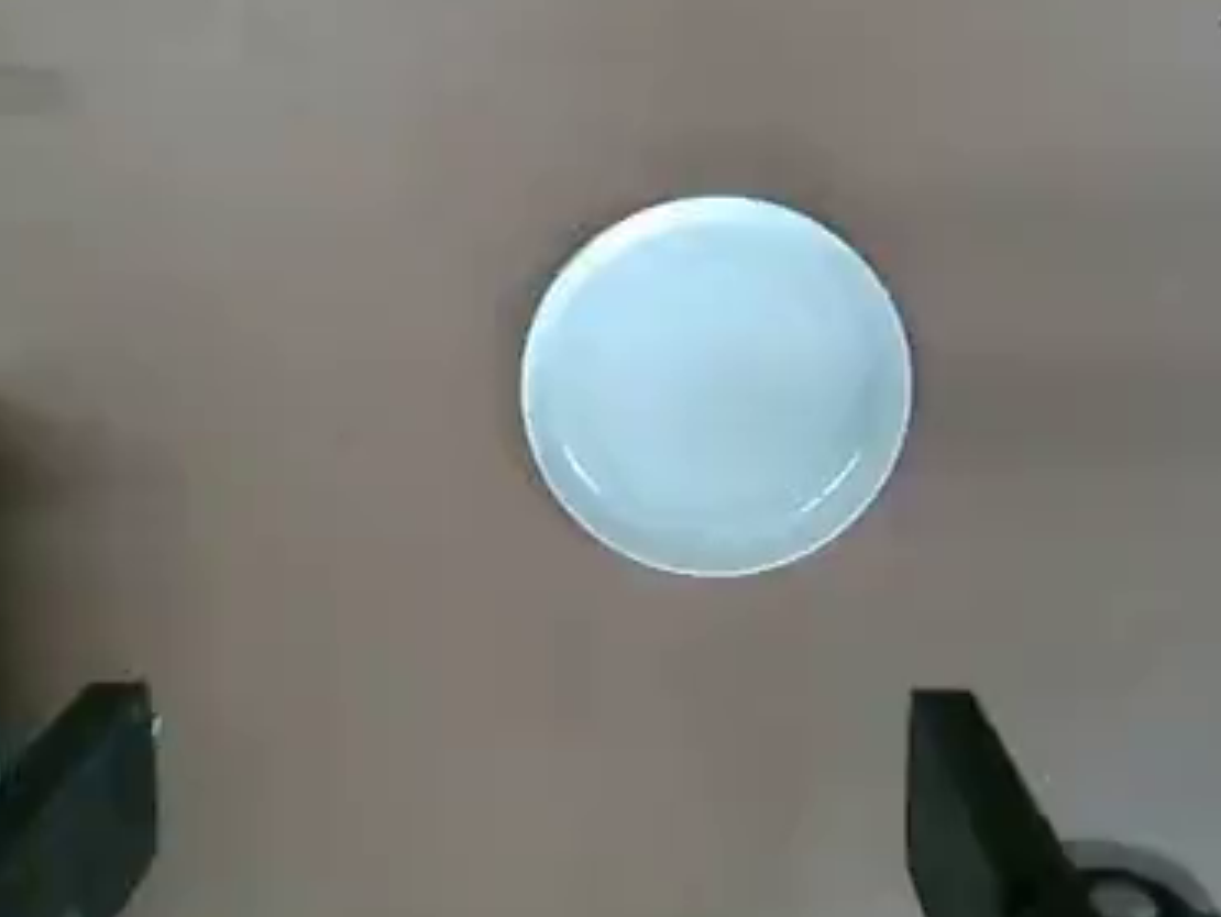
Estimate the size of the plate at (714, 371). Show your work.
Physical size ~ 18.3 cm
Edge pixels: (523, 387), (909, 387)
Apparent size = 909 - 523 = 386 px
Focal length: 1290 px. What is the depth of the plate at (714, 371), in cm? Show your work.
Distance from the camera = focal length * physical size / apparent size = 1290 * 18.3 / 386 = 61.2 cm
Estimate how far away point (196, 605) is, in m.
0.65
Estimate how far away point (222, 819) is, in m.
0.67
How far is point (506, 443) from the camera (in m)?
0.63
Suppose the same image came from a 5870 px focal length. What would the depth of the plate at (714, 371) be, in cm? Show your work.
Distance from the camera = focal length * physical size / apparent size = 5870 * 18.3 / 386 = 278.3 cm
